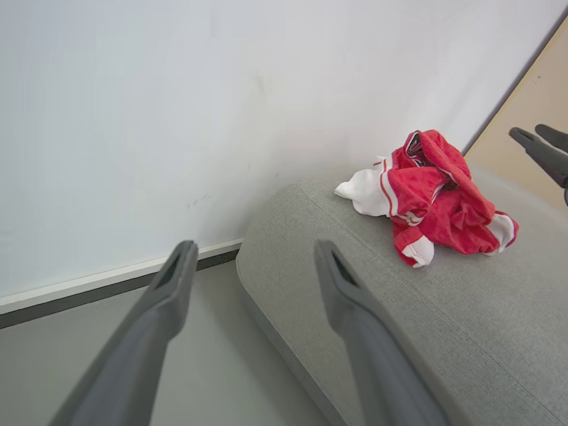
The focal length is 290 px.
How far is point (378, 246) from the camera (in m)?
0.39
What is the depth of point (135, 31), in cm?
32.0
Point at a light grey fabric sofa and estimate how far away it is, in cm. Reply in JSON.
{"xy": [461, 331], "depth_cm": 32.0}
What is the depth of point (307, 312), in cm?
43.9
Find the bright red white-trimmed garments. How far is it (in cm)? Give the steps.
Location: (437, 200)
Edges: (393, 239), (471, 177)
Size in pixels = √((471 - 393)² + (239 - 177)²) = 100 px
True size ≈ 12.5 cm
Depth = focal length · true size / size in pixels = 290 · 12.5 / 100 = 36.2 cm
